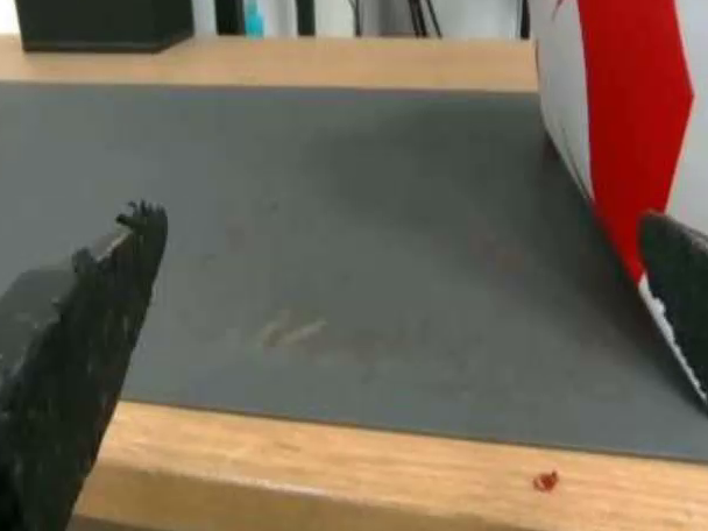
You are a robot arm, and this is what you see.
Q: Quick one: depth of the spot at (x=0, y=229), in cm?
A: 34.8
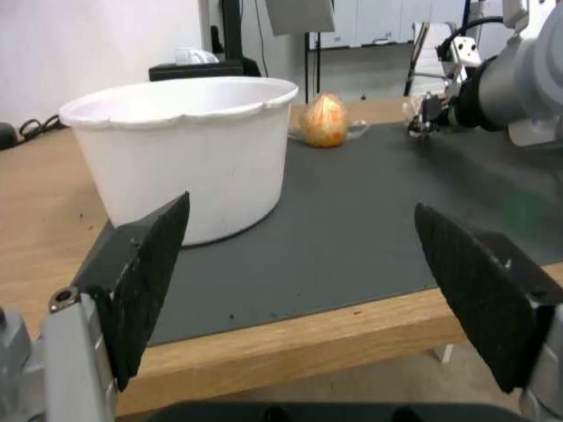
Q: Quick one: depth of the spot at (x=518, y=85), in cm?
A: 28.1
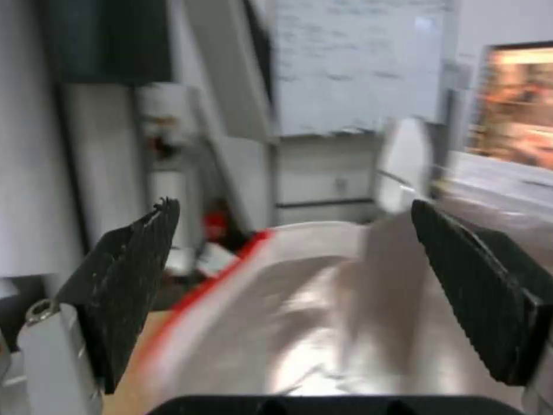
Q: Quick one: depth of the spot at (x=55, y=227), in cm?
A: 79.7
